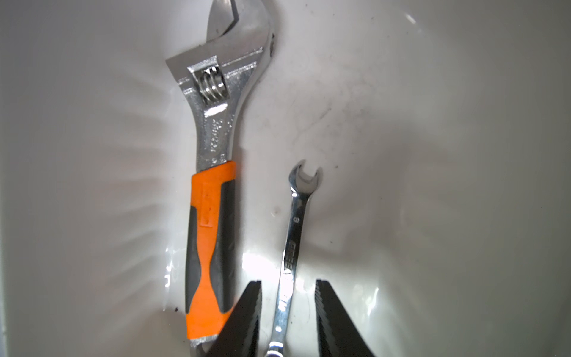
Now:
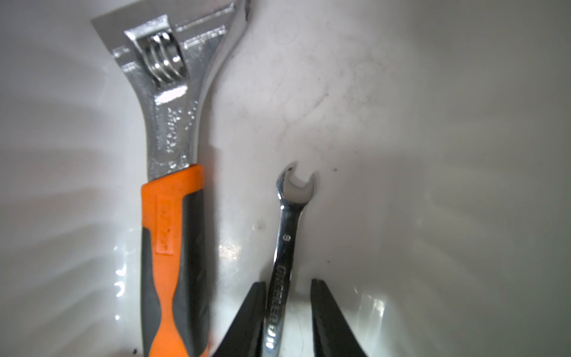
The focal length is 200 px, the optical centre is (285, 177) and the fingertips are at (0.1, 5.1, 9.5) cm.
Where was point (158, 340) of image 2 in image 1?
[198, 295]
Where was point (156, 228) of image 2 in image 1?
[201, 207]
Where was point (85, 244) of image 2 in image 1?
[147, 219]
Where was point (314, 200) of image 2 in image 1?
[318, 190]
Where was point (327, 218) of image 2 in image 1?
[328, 205]
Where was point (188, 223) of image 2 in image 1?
[224, 204]
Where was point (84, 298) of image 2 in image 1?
[143, 261]
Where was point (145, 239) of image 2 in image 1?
[192, 214]
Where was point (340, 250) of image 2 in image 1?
[339, 231]
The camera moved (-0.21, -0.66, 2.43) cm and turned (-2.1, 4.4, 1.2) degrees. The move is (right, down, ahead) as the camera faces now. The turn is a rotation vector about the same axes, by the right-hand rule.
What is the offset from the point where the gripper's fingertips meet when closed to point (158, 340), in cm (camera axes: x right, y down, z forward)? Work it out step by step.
In image 1: (198, 295)
Lens distortion: small
With the camera's turn undone = (198, 295) rotated by (2.1, -4.4, -1.2) degrees = (184, 291)
Disparity in y = 291 - 340 = -49 px
Pixels from centre = 291 - 177 = 114 px
Depth = (focal length · move down - pixels from centre · move ahead) / disparity = (200 · (-0.66) - 114 · 2.43) / (-49) = (-132 - 277.02) / (-49) = -409.02 / (-49) = 8.3 cm
Right of the camera ≈ -5.3 cm
Down from the camera ≈ 6.4 cm
From the fingertips = (right, down, depth) - fingertips = (-5.3, 6.4, 8.3) - (0.1, 5.1, 9.5) = (-5.4, 1.3, -1.2) cm
Between the fingers? no
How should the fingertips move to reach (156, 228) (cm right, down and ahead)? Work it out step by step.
In image 1: (201, 207)
Lens distortion: small
With the camera's turn undone = (201, 207) rotated by (2.1, -4.4, -1.2) degrees = (183, 202)
Disparity in x = 183 - 156 = 27 px
Pixels from centre = 183 - 285 = -102 px
Depth = (focal length · move right - pixels from centre · move ahead) / disparity = (200 · (-0.21) - (-102) · 2.43) / 27 = (-42 - (-247.86)) / 27 = 205.86 / 27 = 7.6 cm
Right of the camera = (x - centre x) · depth / focal length = (156 - 285) · 7.6 / 200 = -4.9 cm
Down from the camera = (y - centre y) · depth / focal length = (228 - 177) · 7.6 / 200 = 1.9 cm
From the fingertips = (right, down, depth) - fingertips = (-4.9, 1.9, 7.6) - (0.1, 5.1, 9.5) = (-5.0, -3.2, -1.9) cm
Between the fingers? no
